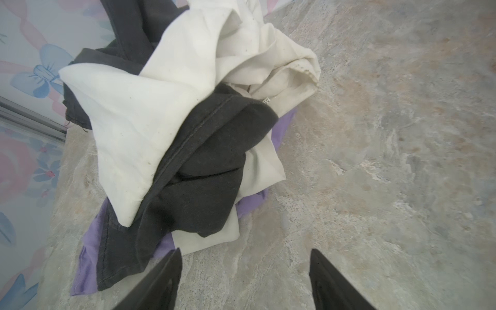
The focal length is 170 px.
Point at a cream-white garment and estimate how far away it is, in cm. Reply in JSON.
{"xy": [231, 38], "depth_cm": 16.3}
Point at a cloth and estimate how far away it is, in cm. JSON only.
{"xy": [83, 286], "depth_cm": 26.6}
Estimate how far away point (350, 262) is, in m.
0.183
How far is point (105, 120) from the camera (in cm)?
18.8
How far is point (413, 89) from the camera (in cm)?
22.4
